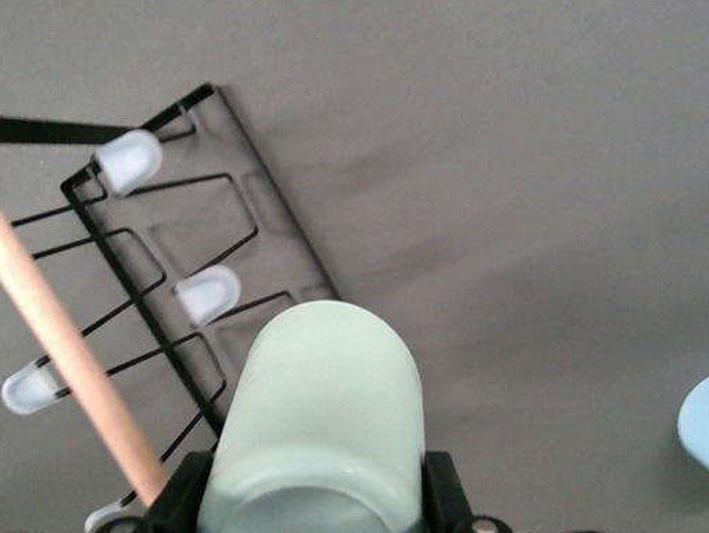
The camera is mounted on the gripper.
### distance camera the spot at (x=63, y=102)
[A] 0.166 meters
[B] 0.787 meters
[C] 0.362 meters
C

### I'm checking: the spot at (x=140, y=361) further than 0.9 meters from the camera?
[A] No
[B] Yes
A

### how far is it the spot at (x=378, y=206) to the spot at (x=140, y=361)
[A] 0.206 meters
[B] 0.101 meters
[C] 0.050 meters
A

